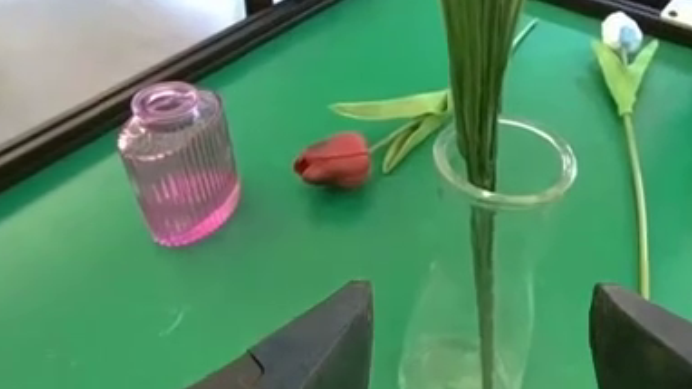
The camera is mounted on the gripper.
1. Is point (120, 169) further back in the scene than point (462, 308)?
yes
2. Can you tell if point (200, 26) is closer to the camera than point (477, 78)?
no
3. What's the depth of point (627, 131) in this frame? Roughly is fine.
17 in
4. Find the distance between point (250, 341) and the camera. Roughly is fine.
12 in
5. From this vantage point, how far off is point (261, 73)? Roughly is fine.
19 in
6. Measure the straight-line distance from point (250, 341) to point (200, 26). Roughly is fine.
93 in
